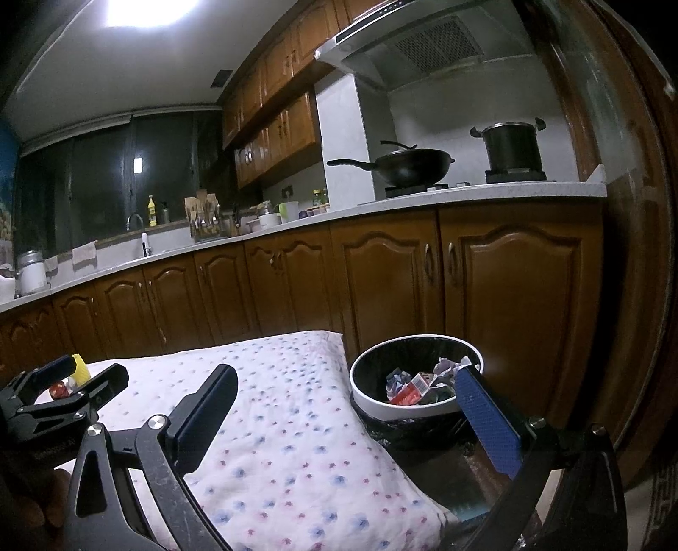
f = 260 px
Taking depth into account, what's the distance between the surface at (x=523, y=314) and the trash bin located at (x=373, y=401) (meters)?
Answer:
0.50
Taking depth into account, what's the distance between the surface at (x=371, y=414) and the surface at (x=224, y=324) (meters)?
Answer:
1.55
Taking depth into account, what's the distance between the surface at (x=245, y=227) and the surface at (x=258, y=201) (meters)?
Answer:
0.56
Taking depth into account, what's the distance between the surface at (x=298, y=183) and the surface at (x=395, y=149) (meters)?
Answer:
0.98
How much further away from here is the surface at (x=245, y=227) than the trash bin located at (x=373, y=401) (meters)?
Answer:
1.69
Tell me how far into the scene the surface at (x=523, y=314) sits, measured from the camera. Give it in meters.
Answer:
0.55
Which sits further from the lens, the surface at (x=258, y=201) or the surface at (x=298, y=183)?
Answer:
surface at (x=258, y=201)
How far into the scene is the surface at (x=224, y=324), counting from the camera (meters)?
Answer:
1.61
